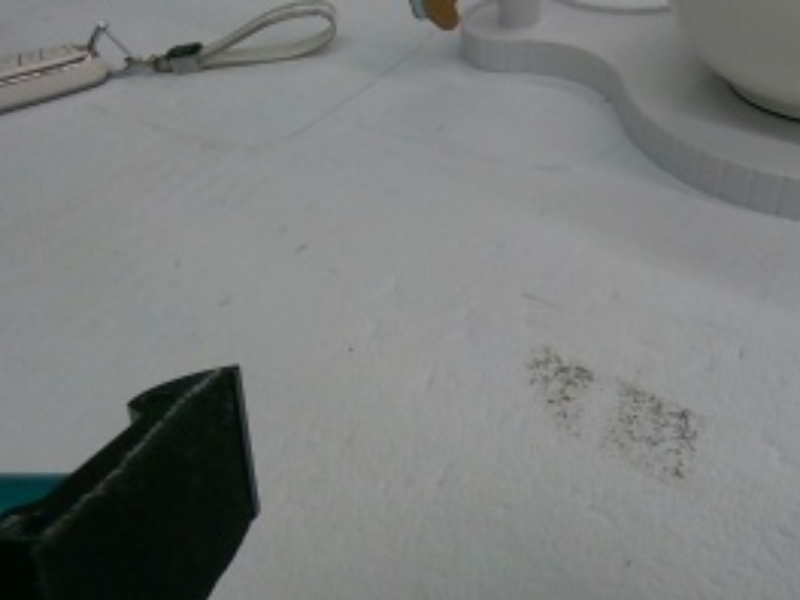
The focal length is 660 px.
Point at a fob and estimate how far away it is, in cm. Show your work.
Position in the image: (19, 80)
Edges: (23, 53), (38, 102)
Size in pixels = √((38 - 23)² + (102 - 53)²) = 51 px
True size ≈ 2.6 cm
Depth = focal length × true size / size in pixels = 660 × 2.6 / 51 = 33.6 cm
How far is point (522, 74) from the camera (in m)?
0.303
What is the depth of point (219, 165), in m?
0.272
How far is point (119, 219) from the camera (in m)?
0.253
